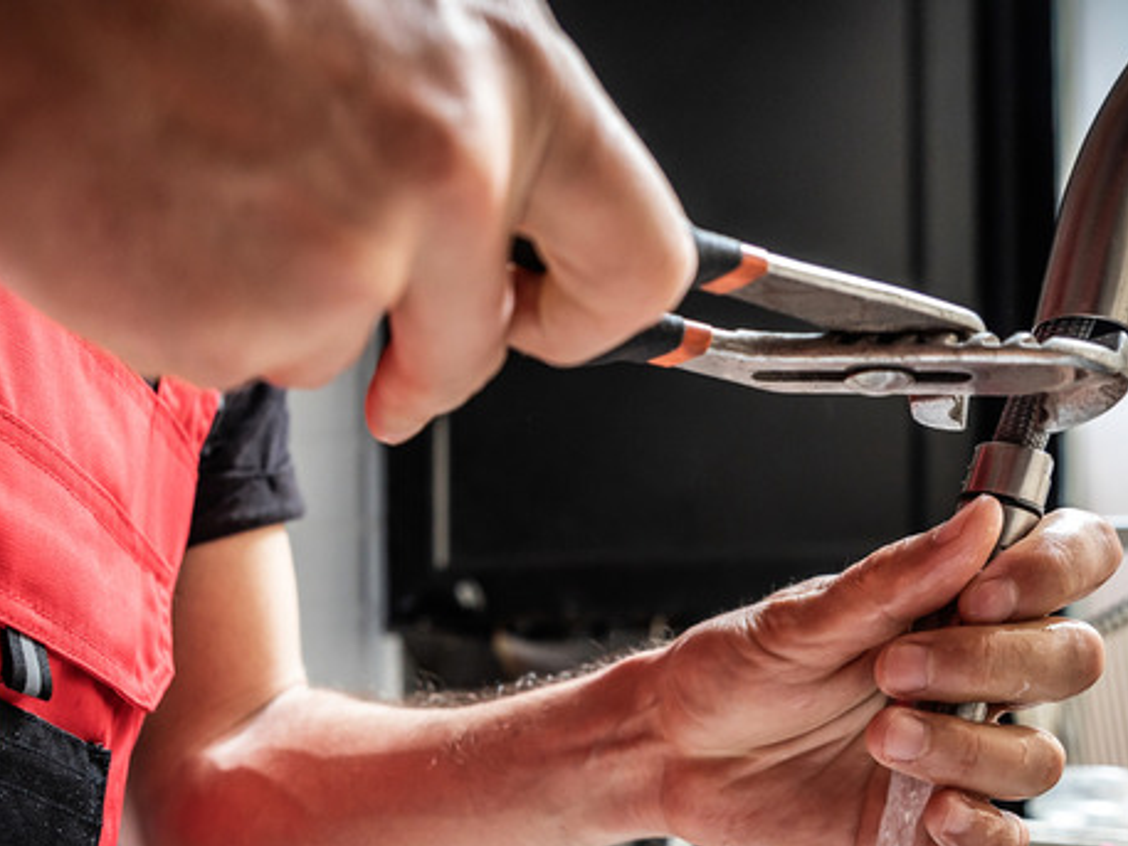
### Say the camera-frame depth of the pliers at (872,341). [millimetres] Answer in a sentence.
In this image, the depth of the pliers at (872,341) is roughly 790 mm.

